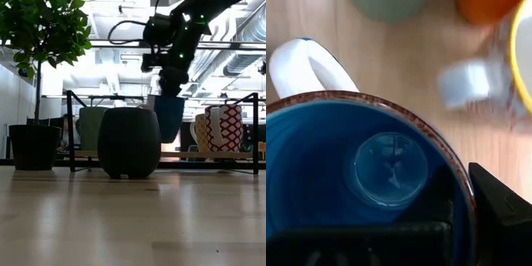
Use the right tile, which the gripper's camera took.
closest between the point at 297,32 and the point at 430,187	The point at 430,187
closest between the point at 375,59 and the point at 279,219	The point at 279,219
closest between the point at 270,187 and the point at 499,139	The point at 270,187
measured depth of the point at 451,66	212 mm
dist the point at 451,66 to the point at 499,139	81 mm
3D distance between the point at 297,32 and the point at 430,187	223 mm
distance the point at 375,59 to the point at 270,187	129 mm
